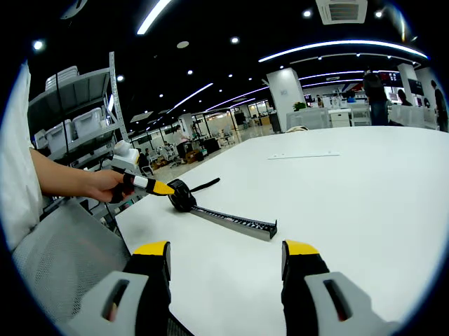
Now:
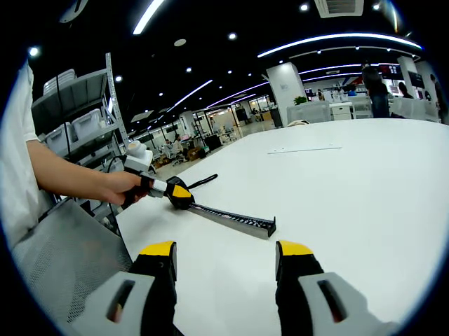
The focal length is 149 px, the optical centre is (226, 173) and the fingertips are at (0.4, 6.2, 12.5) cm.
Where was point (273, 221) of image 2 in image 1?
[274, 224]
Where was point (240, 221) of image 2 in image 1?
[242, 224]
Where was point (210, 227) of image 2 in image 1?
[211, 228]
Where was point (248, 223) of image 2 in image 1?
[251, 226]
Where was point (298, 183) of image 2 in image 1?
[298, 188]
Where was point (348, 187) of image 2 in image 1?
[346, 193]
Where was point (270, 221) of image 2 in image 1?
[271, 224]
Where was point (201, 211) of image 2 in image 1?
[204, 213]
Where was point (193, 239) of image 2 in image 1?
[195, 240]
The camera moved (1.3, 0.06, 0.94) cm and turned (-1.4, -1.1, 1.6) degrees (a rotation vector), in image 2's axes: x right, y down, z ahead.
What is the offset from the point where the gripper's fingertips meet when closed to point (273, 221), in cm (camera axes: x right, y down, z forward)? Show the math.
Match in image 1: (274, 224)
Lens distortion: small
With the camera's turn undone = (274, 224) rotated by (1.4, 1.1, -1.6) degrees = (278, 219)
Parallax in x = 278 − 273 = 5 px, too small to triangulate
Depth by eye ≈ 21.2 cm
Right of the camera ≈ 7.2 cm
Down from the camera ≈ 7.4 cm
From the fingertips = (right, down, depth) − fingertips = (7.2, 7.4, 21.2) − (0.4, 6.2, 12.5) = (6.8, 1.2, 8.7) cm
If I closed now, would that point be between the fingertips? no
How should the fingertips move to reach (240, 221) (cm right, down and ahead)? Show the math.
Match in image 1: (242, 224)
Lens distortion: small
With the camera's turn undone = (242, 224) rotated by (1.4, 1.1, -1.6) degrees = (246, 220)
Parallax in x = 246 − 240 = 6 px, too small to triangulate
Depth by eye ≈ 24.8 cm
Right of the camera ≈ 2.4 cm
Down from the camera ≈ 8.4 cm
From the fingertips = (right, down, depth) − fingertips = (2.4, 8.4, 24.8) − (0.4, 6.2, 12.5) = (2.0, 2.2, 12.3) cm
If I closed now, would that point be between the fingertips? no
